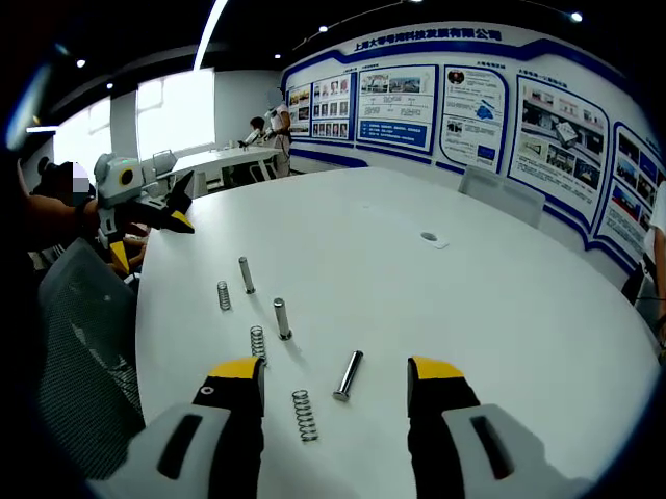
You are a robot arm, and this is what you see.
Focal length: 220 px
Question: farther from camera: the surface at (261, 237) or the surface at (416, 115)?
Answer: surface at (416, 115)

Question: How far do you reckon the surface at (261, 237) is from the surface at (328, 109) in feet? Just the number.
Answer: 10.9

Question: how far away is the surface at (511, 310) from the camera in this shot
Give it in feet. Just the number.
Answer: 0.9

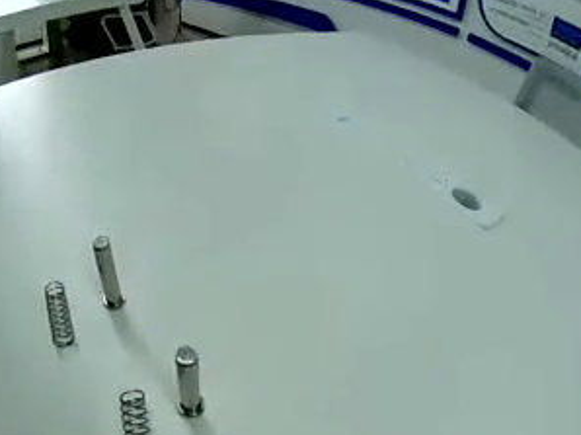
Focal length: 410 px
Question: farther from camera: the surface at (464, 131) or the surface at (250, 412)?
Answer: surface at (464, 131)

Question: How far do you reckon the surface at (270, 430) is from the surface at (135, 322) in feet? Just the number.
Answer: 0.4

Question: how far away is the surface at (270, 430) from the camera in this shot
Give it in feet. Just the number.
Answer: 0.7

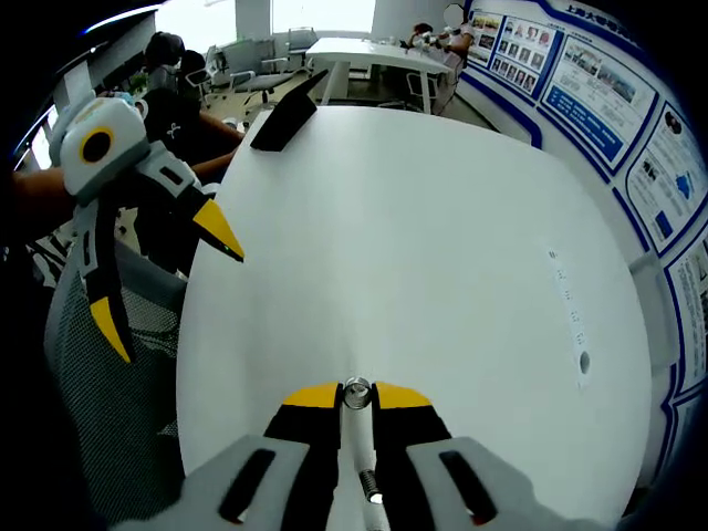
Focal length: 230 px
Question: farther from camera: the surface at (446, 437) or the surface at (505, 363)?
Answer: surface at (505, 363)

Question: How far do you reckon the surface at (535, 138) is from the surface at (505, 363) in feet? Just the number.
Answer: 8.9

Question: how far away is the surface at (535, 138) from the camera in this shot
Give it in feet. Just the number.
Answer: 5.4

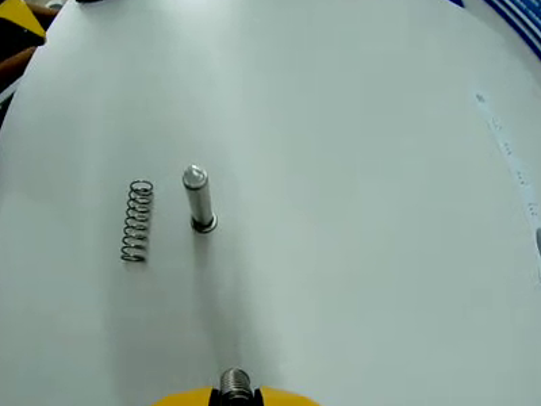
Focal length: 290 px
Question: farther from camera: the surface at (277, 96) or the surface at (188, 295)?
Answer: surface at (277, 96)

Question: How far do you reckon the surface at (329, 336) is from the surface at (245, 303) in feet? Just the number.
Answer: 0.2

Question: how far away is the surface at (332, 263) from the camera in this shot
Give it in feet. Just the number.
Answer: 0.6

